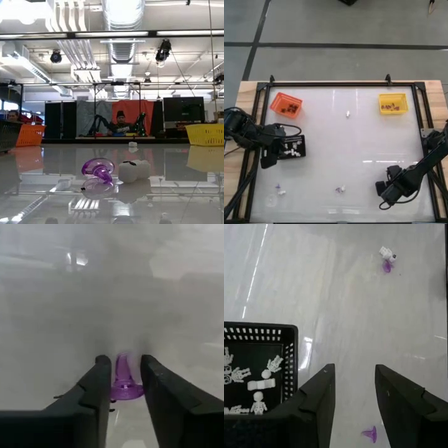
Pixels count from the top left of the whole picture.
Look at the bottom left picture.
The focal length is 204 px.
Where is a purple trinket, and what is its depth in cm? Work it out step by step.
Location: (123, 383)
Edge pixels: (121, 353), (127, 399)
Span in the image = √((127 - 121)² + (399 - 353)²) = 46 px
Real span ≈ 2.6 cm
Depth = focal length × real span / span in the image = 204 × 2.6 / 46 = 11.5 cm
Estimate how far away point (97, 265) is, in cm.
9.3
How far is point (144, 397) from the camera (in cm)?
12.9
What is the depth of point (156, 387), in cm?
8.5
